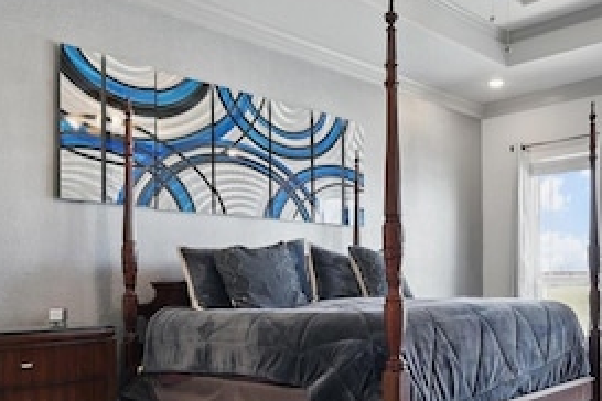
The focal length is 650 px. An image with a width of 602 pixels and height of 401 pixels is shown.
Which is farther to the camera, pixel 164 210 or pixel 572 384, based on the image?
pixel 164 210

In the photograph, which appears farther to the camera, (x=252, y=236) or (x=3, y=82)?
(x=252, y=236)

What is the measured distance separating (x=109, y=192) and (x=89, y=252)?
355 mm

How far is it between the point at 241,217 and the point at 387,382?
2359 millimetres

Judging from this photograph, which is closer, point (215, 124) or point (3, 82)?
point (3, 82)

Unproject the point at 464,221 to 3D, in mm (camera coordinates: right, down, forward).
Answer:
(1614, 208, 6181)

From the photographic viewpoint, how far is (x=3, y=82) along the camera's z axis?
3.71m

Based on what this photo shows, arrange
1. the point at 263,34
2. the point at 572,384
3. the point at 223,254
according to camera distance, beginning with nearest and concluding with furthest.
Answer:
the point at 572,384
the point at 223,254
the point at 263,34

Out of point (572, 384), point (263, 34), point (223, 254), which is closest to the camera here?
point (572, 384)

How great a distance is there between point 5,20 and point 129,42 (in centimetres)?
65

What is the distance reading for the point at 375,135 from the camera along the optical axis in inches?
216

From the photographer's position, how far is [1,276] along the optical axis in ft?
11.8

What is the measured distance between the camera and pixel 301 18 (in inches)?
180

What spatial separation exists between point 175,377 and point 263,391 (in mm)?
737

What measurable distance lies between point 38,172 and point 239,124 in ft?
4.22

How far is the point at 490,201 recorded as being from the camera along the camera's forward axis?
20.4 feet

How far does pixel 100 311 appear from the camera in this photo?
12.9 ft

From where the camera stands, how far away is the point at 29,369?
3.13m

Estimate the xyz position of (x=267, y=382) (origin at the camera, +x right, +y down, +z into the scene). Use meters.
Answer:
(-0.14, 0.83, 2.93)

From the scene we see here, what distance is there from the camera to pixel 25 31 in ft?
12.5

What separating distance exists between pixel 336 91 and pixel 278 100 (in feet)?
2.00

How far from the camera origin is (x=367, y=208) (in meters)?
5.29

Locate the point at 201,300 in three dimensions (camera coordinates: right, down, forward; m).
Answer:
(-0.54, 0.59, 3.82)
